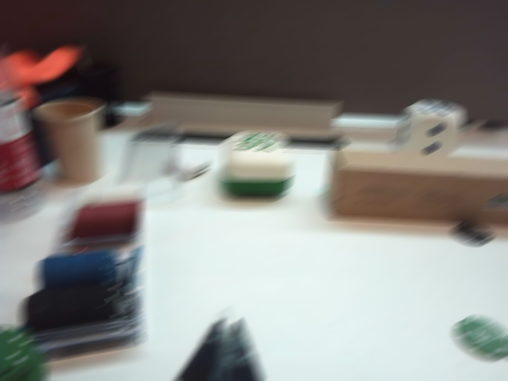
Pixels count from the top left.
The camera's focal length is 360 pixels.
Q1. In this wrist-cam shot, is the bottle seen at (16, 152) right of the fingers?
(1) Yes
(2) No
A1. 2

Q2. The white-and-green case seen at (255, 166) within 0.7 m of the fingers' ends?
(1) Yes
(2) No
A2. 1

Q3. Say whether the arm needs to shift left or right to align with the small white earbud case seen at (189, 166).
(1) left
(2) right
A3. 1

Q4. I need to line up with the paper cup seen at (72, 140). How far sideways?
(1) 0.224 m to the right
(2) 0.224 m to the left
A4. 2

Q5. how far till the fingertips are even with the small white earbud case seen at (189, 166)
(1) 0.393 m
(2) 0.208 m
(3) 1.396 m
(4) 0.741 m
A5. 1

